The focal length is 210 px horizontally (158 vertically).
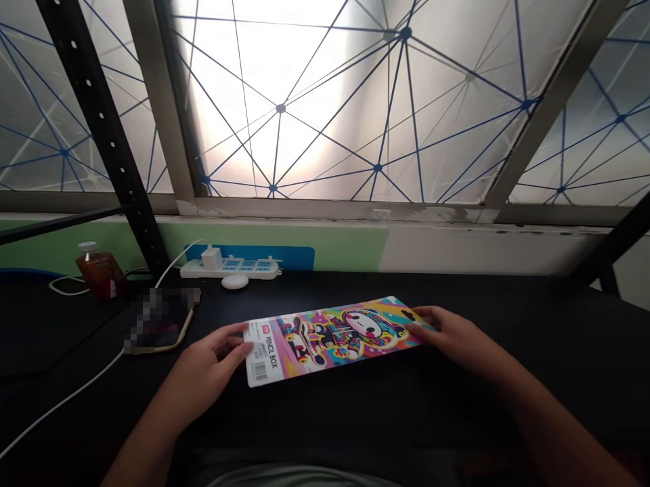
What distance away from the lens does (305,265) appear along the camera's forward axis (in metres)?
0.597

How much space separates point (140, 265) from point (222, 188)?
0.357 meters

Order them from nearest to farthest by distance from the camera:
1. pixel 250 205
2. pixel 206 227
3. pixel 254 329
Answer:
pixel 254 329
pixel 206 227
pixel 250 205

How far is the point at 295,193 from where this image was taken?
554 millimetres

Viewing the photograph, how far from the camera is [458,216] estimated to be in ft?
2.128

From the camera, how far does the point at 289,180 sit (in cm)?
53.3

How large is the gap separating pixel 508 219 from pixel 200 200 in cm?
84.8

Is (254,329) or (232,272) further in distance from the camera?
(232,272)

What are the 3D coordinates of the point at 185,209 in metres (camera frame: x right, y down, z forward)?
(-0.370, -0.120, 0.518)

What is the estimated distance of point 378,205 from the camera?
1.982 feet

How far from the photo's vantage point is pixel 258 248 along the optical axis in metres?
0.551

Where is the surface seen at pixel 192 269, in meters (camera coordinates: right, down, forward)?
(-0.321, 0.084, 0.477)

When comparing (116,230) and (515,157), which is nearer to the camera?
(116,230)

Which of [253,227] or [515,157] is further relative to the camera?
[515,157]

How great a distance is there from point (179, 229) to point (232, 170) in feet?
0.767

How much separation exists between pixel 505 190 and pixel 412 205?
23.1cm

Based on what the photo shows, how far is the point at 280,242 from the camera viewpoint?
539 millimetres

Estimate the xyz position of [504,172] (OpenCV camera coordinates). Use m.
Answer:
(0.434, -0.231, 0.589)

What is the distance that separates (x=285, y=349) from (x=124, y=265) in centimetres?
54.8

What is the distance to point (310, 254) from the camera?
0.580 m

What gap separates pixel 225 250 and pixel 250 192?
8.51 inches

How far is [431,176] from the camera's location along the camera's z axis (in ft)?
1.916

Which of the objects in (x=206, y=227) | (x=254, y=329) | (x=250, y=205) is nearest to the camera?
(x=254, y=329)
